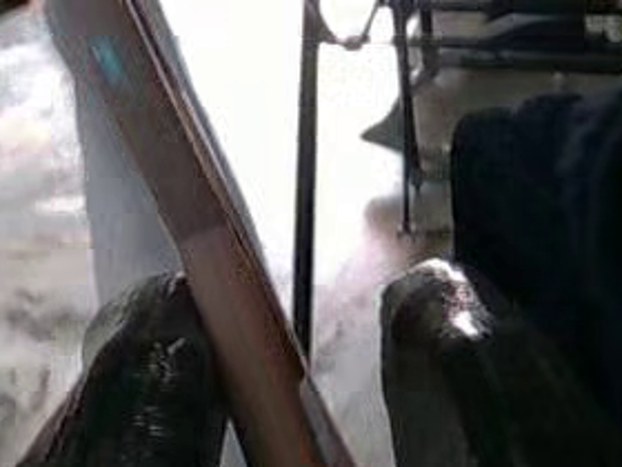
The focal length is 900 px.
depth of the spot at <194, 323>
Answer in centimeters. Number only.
8.4
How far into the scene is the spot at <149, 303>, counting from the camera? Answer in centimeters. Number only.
8.5
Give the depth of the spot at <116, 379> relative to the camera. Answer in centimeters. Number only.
7.2
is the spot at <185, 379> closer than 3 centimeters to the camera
no
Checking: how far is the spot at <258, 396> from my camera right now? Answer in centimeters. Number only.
8.3
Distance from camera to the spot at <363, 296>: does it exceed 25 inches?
yes
